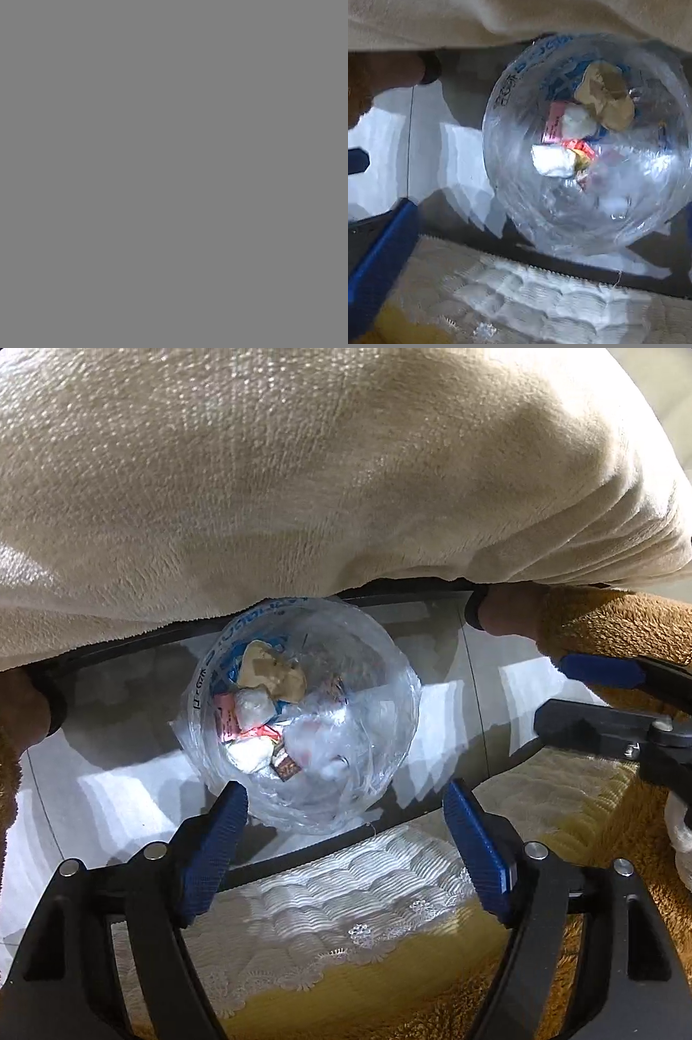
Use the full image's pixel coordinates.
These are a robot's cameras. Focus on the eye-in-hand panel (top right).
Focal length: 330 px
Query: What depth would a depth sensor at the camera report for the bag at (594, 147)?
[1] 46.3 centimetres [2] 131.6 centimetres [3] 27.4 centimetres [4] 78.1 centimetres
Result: 1
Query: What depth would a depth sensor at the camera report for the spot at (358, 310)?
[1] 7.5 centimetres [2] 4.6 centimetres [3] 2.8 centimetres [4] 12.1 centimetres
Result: 1
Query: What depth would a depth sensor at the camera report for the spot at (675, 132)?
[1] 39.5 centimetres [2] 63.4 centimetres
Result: 1
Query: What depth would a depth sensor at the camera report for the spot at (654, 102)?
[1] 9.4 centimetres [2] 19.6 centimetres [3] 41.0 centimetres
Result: 3
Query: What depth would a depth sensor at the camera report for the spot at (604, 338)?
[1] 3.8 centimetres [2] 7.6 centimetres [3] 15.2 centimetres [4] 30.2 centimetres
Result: 4
